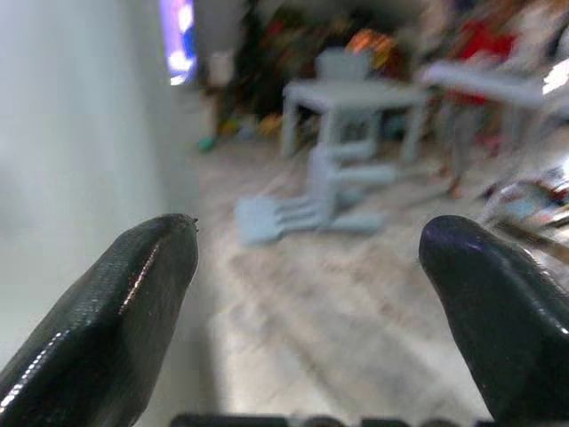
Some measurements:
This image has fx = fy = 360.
Q1. Can you tell how far the surface at (x=83, y=300) is from the camera, in m? No need to be exact.
A1. ~0.06m

Q2. Along the viewing direction, how far away is the surface at (x=290, y=344), in m? No need to be exact.
A2. ~1.06m

Q3. Tell me the distance from the viewpoint to the surface at (x=481, y=381). (Unit: m) No need to be exact.
A3. ~0.07m

